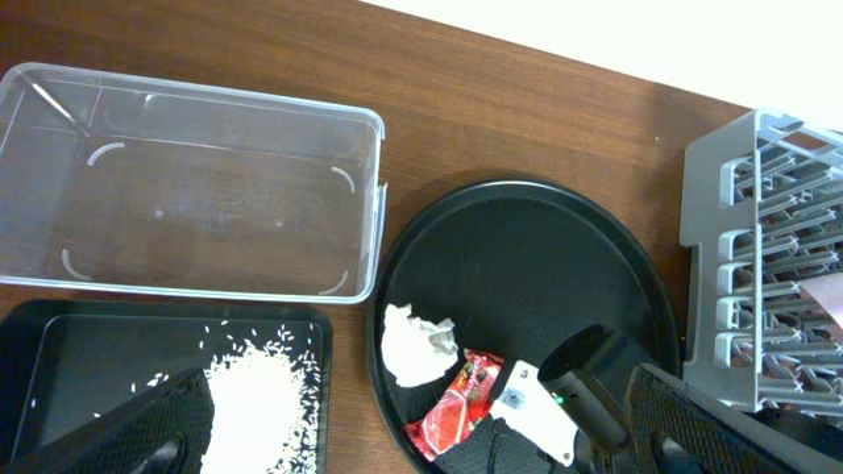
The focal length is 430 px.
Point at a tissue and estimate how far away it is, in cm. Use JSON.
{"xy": [419, 348], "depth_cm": 45.0}
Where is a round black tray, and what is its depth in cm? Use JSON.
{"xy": [514, 261], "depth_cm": 50.4}
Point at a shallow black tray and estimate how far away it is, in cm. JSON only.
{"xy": [81, 348], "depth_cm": 38.8}
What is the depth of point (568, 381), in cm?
26.7
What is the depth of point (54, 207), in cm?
41.4
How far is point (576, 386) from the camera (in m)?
0.27
